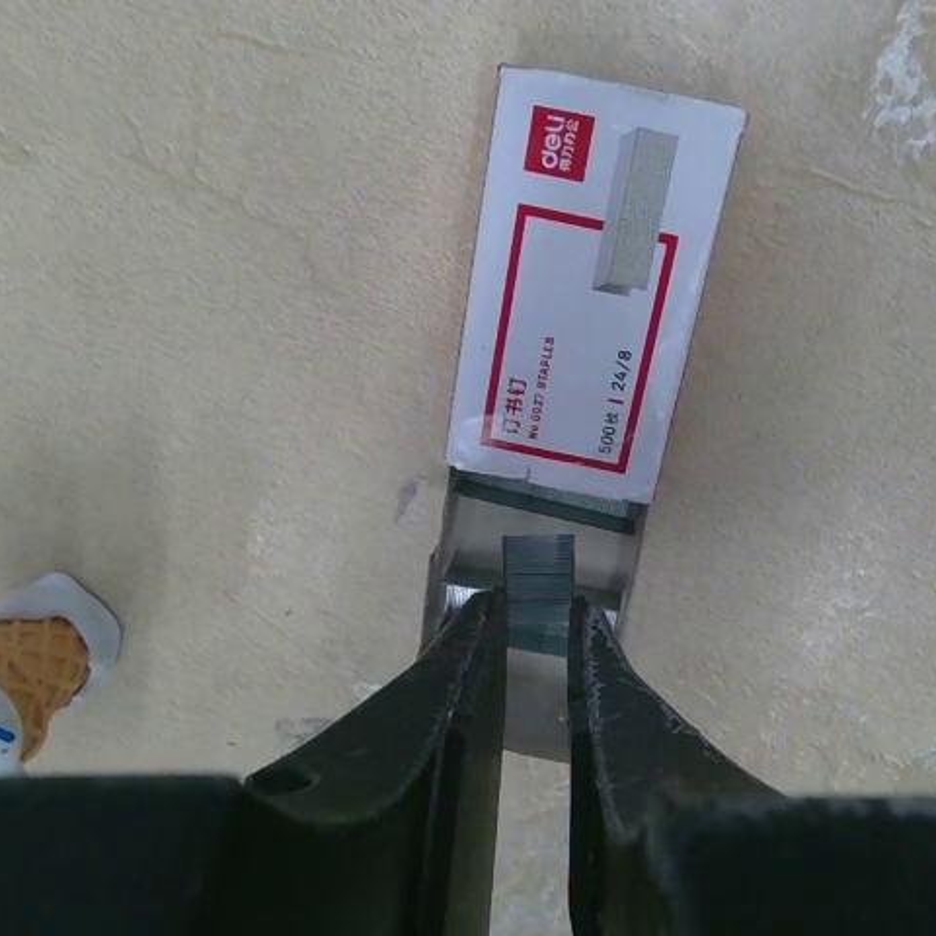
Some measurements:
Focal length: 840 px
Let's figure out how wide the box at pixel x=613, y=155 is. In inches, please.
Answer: 1.5
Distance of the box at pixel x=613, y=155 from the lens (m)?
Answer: 0.133
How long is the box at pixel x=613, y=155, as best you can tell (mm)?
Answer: 68
